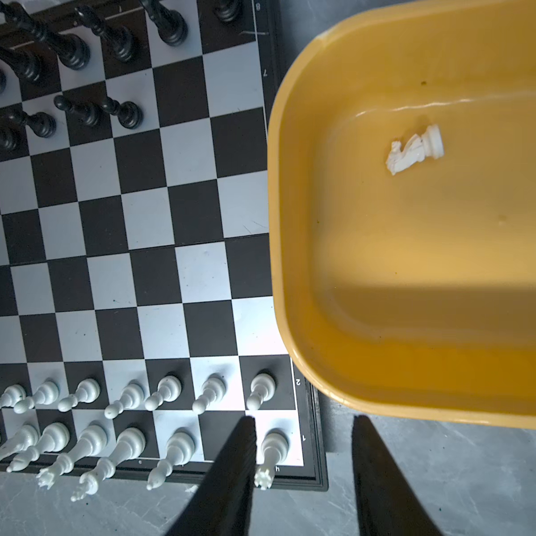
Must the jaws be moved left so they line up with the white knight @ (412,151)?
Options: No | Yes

No

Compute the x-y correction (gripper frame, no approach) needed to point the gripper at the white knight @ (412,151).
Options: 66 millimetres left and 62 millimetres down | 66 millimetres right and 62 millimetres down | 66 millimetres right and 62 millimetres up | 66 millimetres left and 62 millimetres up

66 millimetres right and 62 millimetres up

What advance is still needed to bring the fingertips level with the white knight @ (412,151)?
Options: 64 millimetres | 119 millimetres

119 millimetres

